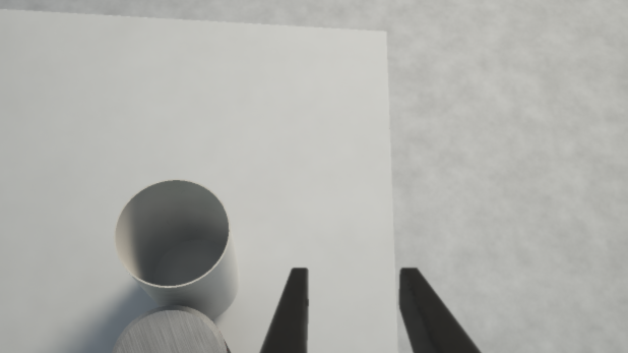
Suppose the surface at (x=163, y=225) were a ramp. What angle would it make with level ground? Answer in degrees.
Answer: 90
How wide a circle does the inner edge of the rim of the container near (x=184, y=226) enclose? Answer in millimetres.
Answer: 73
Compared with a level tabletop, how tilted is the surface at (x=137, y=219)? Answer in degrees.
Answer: 90
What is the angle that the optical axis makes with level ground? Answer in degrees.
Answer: 64
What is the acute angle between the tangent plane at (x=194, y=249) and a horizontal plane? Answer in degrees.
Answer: 0
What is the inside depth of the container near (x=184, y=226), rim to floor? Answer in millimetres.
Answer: 121
